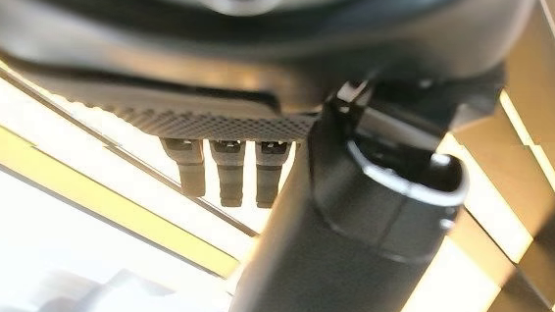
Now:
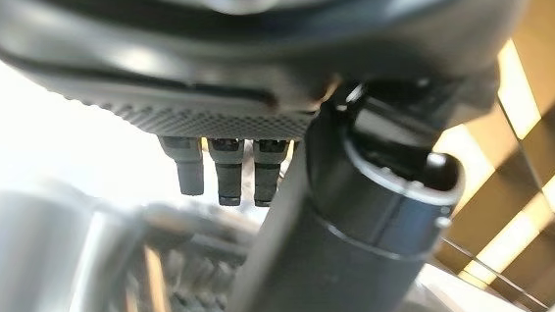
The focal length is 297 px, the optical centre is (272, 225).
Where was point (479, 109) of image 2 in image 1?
on the gripper
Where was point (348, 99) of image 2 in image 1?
on the gripper
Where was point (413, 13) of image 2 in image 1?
on the gripper
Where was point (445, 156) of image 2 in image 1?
on the gripper
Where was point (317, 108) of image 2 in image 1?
on the gripper
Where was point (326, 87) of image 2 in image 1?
on the gripper
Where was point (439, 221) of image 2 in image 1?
on the gripper
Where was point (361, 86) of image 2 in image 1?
on the gripper
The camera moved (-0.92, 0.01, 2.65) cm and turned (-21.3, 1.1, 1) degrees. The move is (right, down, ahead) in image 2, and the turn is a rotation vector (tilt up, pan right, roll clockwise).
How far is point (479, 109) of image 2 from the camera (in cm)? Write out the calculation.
Same point in image 1: it moves with the camera, so can't triangulate
Depth by eye ≈ 5.3 cm
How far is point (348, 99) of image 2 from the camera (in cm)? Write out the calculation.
Same point in image 1: it moves with the camera, so can't triangulate
Depth by eye ≈ 5.3 cm
